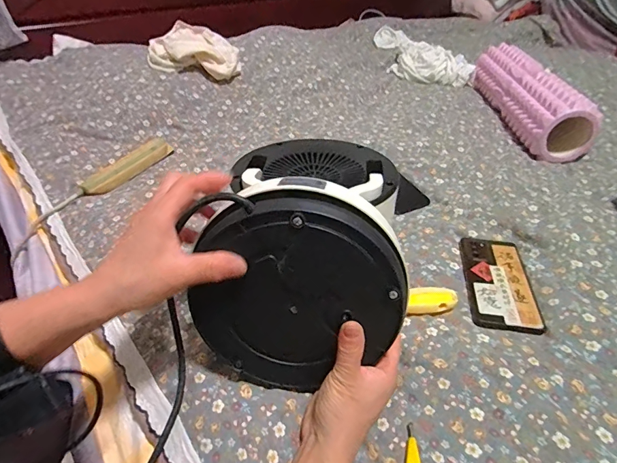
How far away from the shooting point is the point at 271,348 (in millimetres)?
375

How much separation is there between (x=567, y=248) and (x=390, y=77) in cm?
78.4

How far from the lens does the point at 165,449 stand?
1.199ft

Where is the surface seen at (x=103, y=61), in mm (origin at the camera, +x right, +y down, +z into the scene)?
(-492, -405, 959)

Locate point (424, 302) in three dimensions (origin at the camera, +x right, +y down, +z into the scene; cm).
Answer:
(13.9, 8.6, 46.3)

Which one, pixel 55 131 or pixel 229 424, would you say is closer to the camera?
pixel 229 424

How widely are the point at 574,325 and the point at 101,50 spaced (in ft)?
3.770

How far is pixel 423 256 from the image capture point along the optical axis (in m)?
0.539

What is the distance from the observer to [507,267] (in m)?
0.512

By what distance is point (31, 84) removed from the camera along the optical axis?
96.1 cm

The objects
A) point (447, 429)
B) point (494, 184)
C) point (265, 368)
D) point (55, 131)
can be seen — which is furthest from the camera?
point (55, 131)

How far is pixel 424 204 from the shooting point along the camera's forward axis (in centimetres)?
66.2

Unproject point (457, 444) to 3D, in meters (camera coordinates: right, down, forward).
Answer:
(0.129, 0.184, 0.327)

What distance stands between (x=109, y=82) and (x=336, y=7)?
1100 millimetres

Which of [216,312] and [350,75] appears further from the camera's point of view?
[350,75]

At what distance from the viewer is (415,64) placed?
114.5cm

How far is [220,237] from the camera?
0.317m

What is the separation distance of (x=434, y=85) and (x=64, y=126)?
904mm

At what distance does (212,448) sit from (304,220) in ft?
0.749

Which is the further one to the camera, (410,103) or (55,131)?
(410,103)

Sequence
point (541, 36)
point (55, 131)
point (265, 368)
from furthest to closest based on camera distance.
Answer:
point (541, 36), point (55, 131), point (265, 368)

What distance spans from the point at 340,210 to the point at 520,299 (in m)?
0.290

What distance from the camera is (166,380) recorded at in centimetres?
40.3
